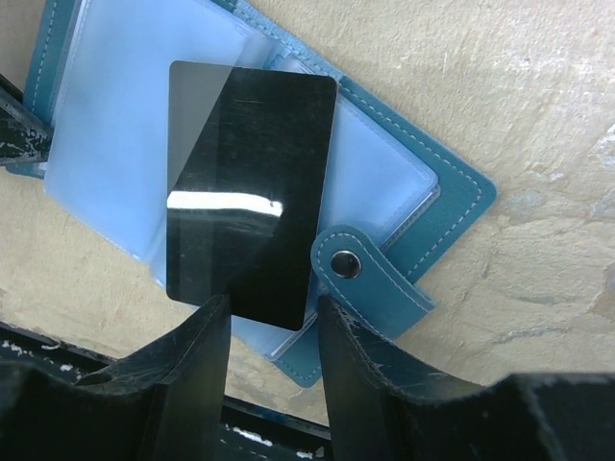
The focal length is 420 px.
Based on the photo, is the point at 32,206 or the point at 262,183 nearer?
the point at 262,183

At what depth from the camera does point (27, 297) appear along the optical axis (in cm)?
20.0

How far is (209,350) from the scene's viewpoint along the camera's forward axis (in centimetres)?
10.0

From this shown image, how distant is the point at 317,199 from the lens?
133 mm

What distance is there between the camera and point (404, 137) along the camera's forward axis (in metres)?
0.127

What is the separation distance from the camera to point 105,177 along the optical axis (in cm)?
14.9

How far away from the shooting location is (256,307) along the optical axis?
149 mm

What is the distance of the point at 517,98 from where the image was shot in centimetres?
12.4

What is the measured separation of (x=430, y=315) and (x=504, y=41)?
0.088 m

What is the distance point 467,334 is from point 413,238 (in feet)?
0.135

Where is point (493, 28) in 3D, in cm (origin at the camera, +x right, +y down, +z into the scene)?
(5.2, -5.7, 12.0)

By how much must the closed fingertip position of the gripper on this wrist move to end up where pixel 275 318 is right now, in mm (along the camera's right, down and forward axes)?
(1, 3, 2)

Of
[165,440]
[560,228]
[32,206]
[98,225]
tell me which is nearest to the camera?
[165,440]

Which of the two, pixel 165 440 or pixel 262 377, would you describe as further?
pixel 262 377

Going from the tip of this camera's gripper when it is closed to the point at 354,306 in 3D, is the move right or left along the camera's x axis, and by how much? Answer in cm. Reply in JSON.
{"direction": "right", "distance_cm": 2.8}

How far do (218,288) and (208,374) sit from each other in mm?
54

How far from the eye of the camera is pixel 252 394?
179 millimetres

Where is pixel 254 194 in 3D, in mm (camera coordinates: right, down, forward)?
(-18, -12, 137)

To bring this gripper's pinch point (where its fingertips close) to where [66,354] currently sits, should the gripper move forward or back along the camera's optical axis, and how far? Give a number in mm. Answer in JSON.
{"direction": "forward", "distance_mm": 55}

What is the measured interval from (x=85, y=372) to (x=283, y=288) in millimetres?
127

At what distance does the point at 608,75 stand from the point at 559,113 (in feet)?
0.046

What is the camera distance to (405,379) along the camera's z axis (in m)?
0.075

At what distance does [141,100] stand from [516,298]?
140mm

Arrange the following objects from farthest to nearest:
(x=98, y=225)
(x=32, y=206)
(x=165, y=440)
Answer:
1. (x=32, y=206)
2. (x=98, y=225)
3. (x=165, y=440)

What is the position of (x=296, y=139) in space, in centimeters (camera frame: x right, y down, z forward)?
(-0.4, -2.8, 12.9)

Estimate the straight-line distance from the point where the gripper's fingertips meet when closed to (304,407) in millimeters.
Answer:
54
